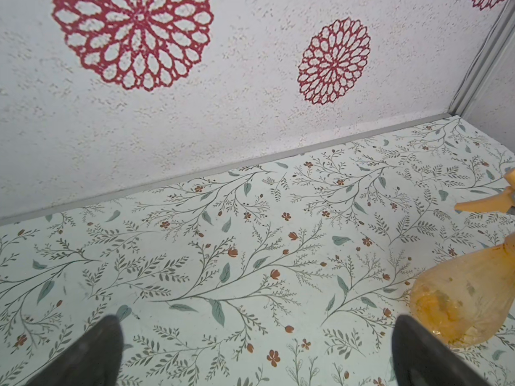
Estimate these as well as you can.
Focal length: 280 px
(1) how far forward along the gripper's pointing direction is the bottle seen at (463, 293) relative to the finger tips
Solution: 16.9 centimeters
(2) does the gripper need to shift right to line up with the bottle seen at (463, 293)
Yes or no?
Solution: Yes
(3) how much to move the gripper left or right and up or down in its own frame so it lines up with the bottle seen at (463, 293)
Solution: 23.7 centimeters to the right, 18.1 centimeters down
